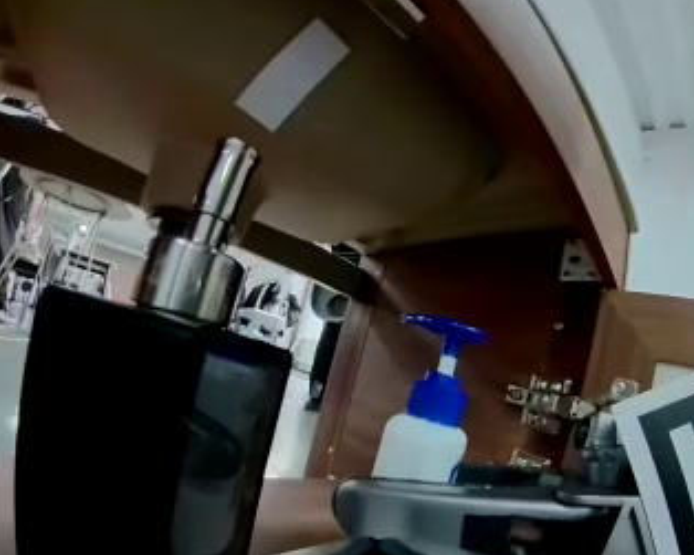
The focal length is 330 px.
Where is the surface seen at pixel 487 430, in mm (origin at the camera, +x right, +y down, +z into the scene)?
(137, 142, 282)

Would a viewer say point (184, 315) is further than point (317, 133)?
No

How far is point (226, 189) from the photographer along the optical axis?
0.106 metres

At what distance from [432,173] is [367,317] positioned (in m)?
0.288

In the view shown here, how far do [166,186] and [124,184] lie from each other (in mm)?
190

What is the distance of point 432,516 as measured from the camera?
0.313 ft

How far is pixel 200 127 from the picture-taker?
0.608ft

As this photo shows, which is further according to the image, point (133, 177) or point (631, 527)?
point (133, 177)

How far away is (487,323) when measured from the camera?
334 millimetres

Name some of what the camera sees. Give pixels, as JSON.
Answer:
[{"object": "black dispenser", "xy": [151, 480]}]

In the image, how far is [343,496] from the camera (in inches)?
4.65

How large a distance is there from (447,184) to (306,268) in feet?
0.899

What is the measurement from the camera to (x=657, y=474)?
0.067 meters

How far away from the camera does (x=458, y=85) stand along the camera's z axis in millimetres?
189

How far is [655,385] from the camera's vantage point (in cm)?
17.6

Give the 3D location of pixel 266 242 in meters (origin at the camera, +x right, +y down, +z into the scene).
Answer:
(-0.105, -0.048, 0.447)

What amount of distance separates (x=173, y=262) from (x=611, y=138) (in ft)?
0.916

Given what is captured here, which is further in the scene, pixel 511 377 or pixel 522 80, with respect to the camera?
pixel 511 377
